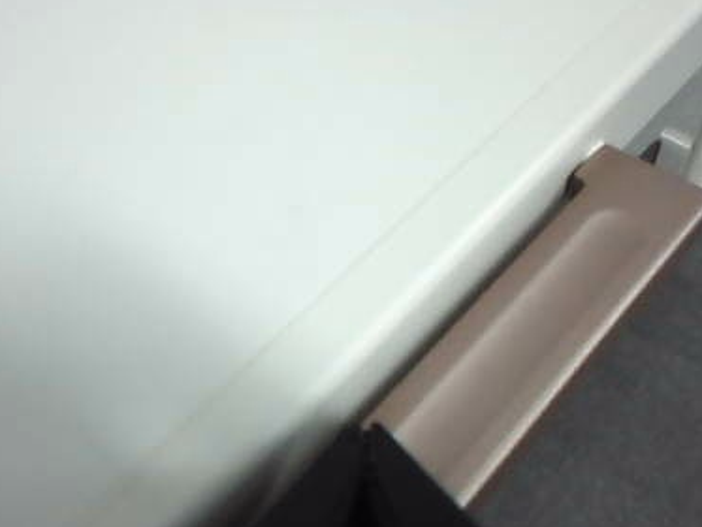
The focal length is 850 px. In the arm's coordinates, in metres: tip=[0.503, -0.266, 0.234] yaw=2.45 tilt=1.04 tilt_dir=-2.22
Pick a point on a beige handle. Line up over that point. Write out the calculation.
Beige handle: at (475, 394)
Where the gripper would land: (371, 502)
Error right in the picture ≈ 0.017 m
Error up in the picture ≈ 0.025 m
Picture right, in the arm's axes = (cos(yaw), sin(yaw)) = (cos(2.45), sin(2.45)) = (-0.770, 0.638)
Picture up, in the arm's axes = (-sin(yaw), cos(yaw)) = (-0.638, -0.770)
Move = error right × picture right + error up × picture up = 0.017 × (-0.770, 0.638) + 0.025 × (-0.638, -0.770) = (-0.029, -0.008) m
Goal = tip + move = (0.503, -0.266) + (-0.029, -0.008) = (0.474, -0.274) m
Distance to move = √((-0.029)² + (-0.008)²) = 0.030 m
Lined up to begin with (within 0.02 m)? 0.030 ≥ 0.02, so no
